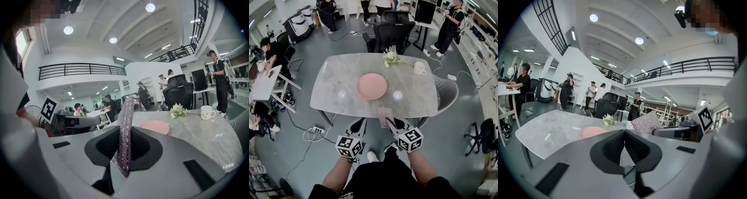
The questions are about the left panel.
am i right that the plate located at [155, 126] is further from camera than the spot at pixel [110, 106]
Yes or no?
no
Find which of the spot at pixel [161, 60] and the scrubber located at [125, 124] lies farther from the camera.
spot at pixel [161, 60]
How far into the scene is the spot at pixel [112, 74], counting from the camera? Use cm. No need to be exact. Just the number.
445
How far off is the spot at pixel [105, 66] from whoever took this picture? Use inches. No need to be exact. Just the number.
159
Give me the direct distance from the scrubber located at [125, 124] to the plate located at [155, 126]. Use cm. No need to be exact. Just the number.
52
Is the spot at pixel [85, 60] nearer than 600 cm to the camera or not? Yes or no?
yes
